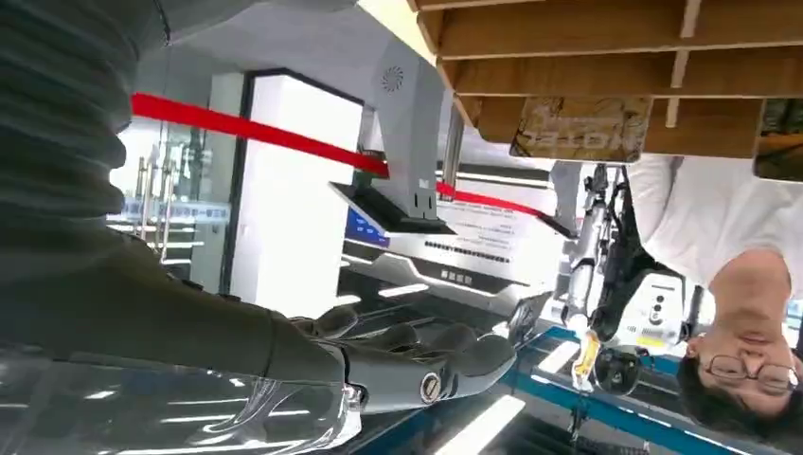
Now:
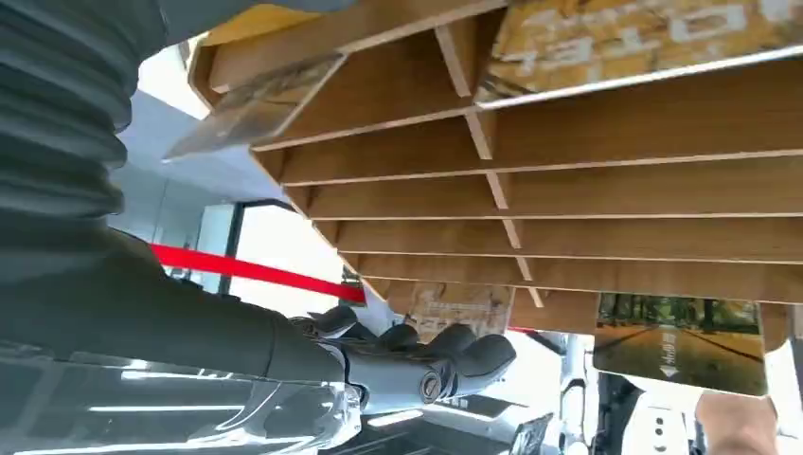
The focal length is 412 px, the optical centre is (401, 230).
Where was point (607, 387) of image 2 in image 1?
[615, 267]
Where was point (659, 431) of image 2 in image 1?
[658, 307]
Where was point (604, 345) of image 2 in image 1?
[772, 153]
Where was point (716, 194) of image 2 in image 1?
out of view
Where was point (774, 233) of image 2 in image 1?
out of view
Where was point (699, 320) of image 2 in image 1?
out of view
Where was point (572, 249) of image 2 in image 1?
[763, 34]
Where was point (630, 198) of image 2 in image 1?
out of view
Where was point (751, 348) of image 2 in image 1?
out of view
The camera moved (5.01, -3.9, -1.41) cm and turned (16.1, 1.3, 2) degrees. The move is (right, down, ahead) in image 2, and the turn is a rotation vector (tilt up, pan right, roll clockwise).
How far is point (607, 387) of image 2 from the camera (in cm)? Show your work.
Match in image 1: (615, 267)
Lens distortion: small
Corrected for the turn = (615, 267) rotated by (-16.1, -1.3, -2) degrees = (620, 381)
Shift in x = 620 - 607 = 13 px
Pixels from centre = 620 - 401 = 219 px
Depth = (focal length · move right - pixels from centre · move ahead) / shift = (412 · 5.01 - 219 · (-1.41)) / 13 = (2064.12 - (-308.79)) / 13 = 2372.91 / 13 = 182.5 cm
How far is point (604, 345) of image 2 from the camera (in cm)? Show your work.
Match in image 1: (772, 153)
Lens distortion: small
Corrected for the turn = (772, 153) rotated by (-16.1, -1.3, -2) degrees = (749, 258)
Shift in x = 749 - 604 = 145 px
Pixels from centre = 749 - 401 = 348 px
Depth = (focal length · move right - pixels from centre · move ahead) / shift = (412 · 5.01 - 348 · (-1.41)) / 145 = (2064.12 - (-490.68)) / 145 = 2554.8 / 145 = 17.6 cm
